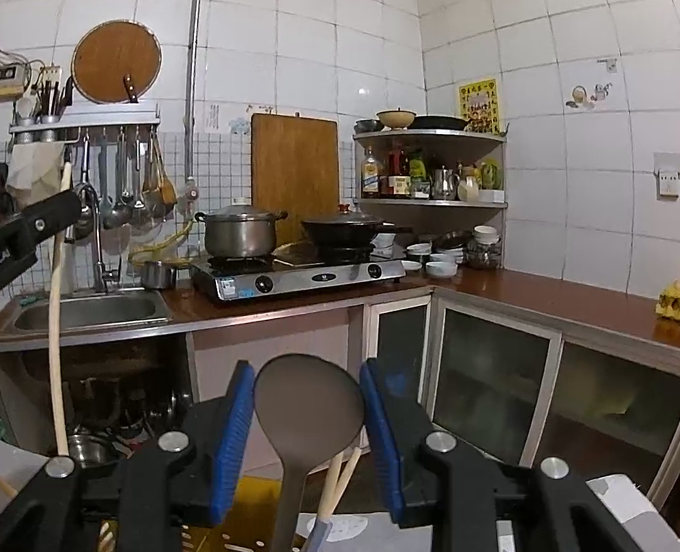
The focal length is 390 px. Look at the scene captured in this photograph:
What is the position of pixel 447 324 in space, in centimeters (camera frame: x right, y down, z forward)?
(41.7, 18.6, 144.8)

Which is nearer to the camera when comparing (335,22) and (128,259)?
(128,259)

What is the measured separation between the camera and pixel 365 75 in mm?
1836

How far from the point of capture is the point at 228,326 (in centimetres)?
101.8

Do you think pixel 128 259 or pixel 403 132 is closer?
pixel 128 259

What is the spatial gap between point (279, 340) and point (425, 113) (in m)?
1.631

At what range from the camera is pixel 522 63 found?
1524 mm

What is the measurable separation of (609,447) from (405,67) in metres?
2.073

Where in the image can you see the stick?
(55,333)

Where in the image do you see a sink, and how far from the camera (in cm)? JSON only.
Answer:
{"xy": [89, 311], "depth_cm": 101.0}

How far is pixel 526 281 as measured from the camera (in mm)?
1540

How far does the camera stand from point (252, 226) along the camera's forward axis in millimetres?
1217

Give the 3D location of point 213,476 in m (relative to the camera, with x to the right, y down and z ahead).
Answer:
(-0.024, 0.040, 0.066)

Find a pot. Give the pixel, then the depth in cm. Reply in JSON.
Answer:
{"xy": [240, 233], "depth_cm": 120.9}

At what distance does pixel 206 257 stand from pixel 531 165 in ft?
4.908

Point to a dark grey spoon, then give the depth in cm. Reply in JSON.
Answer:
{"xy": [308, 409], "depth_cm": 11.7}

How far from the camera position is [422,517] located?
6.3 cm

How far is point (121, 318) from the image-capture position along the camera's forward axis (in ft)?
3.164

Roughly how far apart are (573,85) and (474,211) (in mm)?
817

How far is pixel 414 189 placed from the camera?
178.6 cm

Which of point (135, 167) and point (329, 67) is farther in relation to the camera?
point (329, 67)
